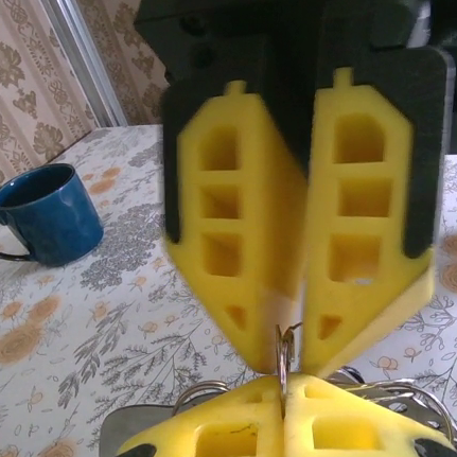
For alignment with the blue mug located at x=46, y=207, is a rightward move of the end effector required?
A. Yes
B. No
B. No
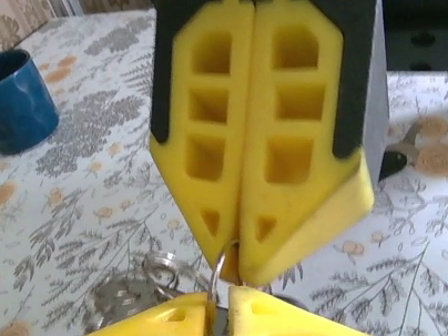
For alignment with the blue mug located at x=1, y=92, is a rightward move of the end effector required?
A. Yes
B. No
B. No
